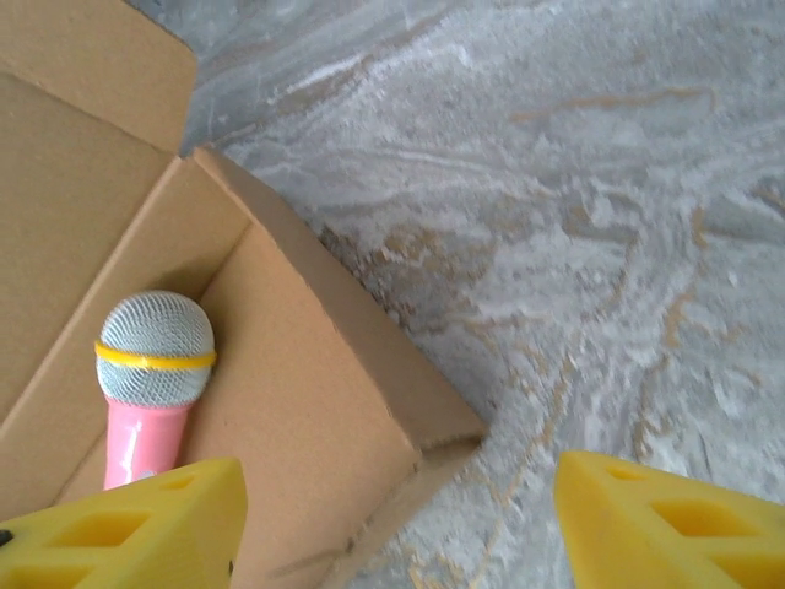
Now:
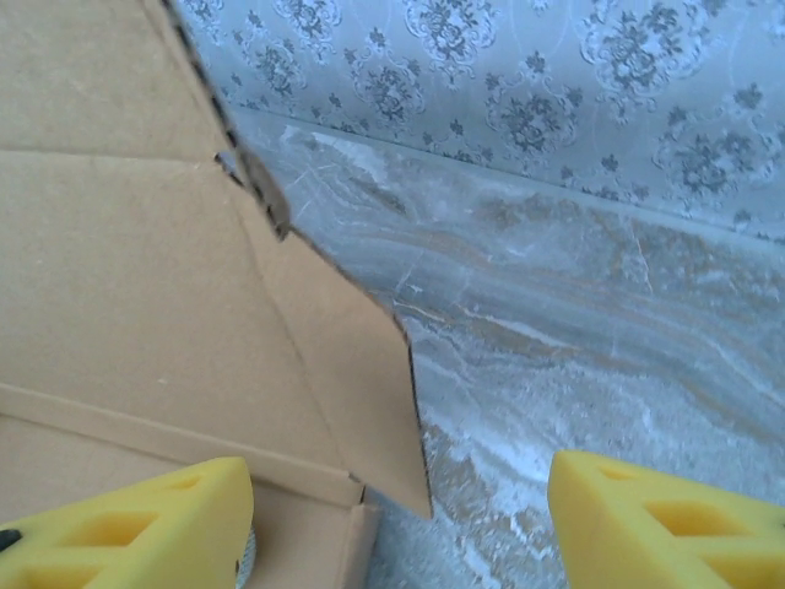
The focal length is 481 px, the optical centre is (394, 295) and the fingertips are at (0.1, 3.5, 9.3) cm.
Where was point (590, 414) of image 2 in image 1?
[411, 98]
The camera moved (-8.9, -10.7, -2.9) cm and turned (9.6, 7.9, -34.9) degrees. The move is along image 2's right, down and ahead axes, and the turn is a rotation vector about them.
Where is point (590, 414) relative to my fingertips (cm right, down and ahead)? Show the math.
In image 1: (411, 98)
Lens distortion: small
With the camera's turn undone = (411, 98) rotated by (-9.6, -7.9, 34.9) degrees = (430, 207)
Parallax in y = 207 - 414 = -207 px
Pixels from centre = 207 - 295 = -88 px
Depth = (focal length * move down - pixels from centre * move ahead) / parallax = (481 * (-10.7) - (-88) * (-2.9)) / (-207) = (-5146.7 - 255.2) / (-207) = -5401.9 / (-207) = 26.1 cm
Right of the camera = (x - centre x) * depth / focal length = (590 - 394) * 26.1 / 481 = 10.6 cm
Down from the camera = (y - centre y) * depth / focal length = (414 - 295) * 26.1 / 481 = 6.5 cm
Offset = (right, down, depth) - fingertips = (10.6, 6.5, 26.1) - (0.1, 3.5, 9.3) = (10.5, 3.0, 16.8) cm
Between the fingers? no
